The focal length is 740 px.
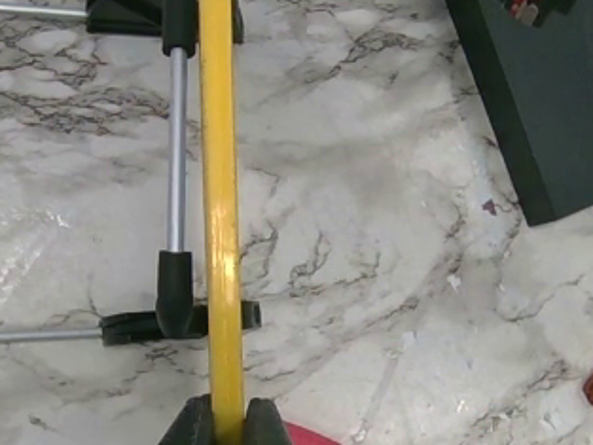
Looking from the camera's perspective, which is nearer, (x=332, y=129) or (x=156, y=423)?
(x=156, y=423)

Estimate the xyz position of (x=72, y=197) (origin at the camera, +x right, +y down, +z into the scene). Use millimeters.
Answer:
(-103, -11, 343)

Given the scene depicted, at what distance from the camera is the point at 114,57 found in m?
0.359

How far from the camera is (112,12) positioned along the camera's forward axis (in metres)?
0.356

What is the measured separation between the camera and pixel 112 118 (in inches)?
13.93

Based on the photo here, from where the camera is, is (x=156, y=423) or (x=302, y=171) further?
(x=302, y=171)

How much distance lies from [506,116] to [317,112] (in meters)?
0.099

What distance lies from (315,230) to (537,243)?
0.417ft

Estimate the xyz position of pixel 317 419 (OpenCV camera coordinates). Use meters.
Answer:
(0.010, 0.098, 0.360)

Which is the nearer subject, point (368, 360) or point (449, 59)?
point (368, 360)

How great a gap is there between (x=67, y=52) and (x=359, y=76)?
0.145 meters

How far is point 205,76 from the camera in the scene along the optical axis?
0.443 feet

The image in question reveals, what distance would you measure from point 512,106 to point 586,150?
4.7cm

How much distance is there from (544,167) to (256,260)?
0.155 meters

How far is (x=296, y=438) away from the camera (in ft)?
1.102

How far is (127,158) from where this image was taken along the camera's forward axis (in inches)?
13.89

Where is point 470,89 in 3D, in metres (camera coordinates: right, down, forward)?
(0.093, -0.070, 0.413)

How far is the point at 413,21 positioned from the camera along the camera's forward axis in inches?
16.10

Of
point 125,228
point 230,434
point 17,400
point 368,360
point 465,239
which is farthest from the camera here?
point 465,239

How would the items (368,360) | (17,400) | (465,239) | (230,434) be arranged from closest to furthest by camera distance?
(230,434) < (17,400) < (368,360) < (465,239)

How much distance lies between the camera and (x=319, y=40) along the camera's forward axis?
39.2cm

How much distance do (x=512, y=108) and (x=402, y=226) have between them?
0.081 m

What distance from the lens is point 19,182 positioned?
1.105 feet
